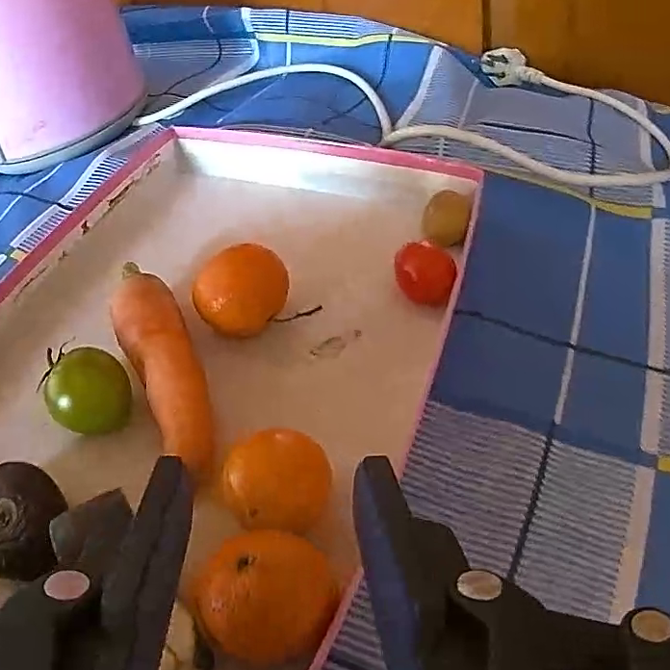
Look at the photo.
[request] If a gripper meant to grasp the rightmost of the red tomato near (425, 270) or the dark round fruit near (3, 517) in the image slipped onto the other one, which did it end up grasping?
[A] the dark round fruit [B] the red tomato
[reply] A
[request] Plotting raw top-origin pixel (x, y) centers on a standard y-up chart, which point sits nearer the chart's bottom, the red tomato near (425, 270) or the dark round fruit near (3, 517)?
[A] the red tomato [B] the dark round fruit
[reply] A
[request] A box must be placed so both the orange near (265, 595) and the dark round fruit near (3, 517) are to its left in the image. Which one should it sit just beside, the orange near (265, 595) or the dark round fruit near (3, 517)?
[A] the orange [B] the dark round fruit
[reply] A
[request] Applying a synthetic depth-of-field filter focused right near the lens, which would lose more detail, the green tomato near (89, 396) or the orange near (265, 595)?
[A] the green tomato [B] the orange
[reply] A
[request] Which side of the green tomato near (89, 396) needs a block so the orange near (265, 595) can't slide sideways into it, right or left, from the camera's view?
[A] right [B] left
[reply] A
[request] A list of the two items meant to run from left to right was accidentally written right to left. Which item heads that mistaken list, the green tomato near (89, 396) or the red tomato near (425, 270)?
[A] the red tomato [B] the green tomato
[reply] A
